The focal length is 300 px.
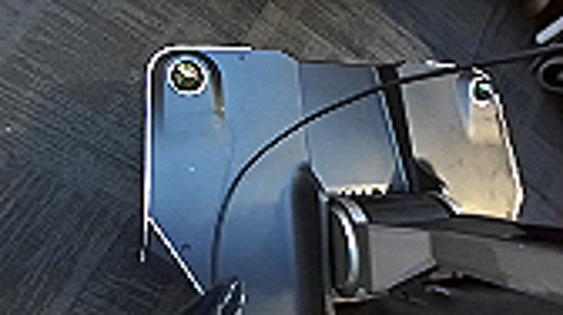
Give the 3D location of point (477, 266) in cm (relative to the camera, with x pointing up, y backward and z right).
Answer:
(-7.8, -23.1, 15.5)

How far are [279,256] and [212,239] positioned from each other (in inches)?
3.70

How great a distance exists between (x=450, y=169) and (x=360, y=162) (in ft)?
0.541

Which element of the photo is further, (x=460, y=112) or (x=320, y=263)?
(x=460, y=112)

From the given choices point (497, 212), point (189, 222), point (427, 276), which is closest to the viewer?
point (427, 276)

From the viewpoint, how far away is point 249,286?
1.287 feet

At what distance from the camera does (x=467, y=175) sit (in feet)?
1.744

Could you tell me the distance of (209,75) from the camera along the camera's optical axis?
0.434 metres

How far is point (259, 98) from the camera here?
452 mm

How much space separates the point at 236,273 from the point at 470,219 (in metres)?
0.285

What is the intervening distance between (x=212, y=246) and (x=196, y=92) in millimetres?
211

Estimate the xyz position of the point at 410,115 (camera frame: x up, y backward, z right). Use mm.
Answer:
(88, -526, 233)

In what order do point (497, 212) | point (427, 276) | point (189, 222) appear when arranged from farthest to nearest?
1. point (497, 212)
2. point (189, 222)
3. point (427, 276)

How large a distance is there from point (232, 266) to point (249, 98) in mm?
238

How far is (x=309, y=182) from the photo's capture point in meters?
0.435

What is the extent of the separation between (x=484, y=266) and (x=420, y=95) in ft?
1.281

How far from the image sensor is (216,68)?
44.0 cm

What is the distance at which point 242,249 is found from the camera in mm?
400

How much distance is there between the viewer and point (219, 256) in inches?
15.34

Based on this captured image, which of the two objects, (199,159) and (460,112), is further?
(460,112)

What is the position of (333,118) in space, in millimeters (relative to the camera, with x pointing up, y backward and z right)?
(81, -518, 96)

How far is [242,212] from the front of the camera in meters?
0.410
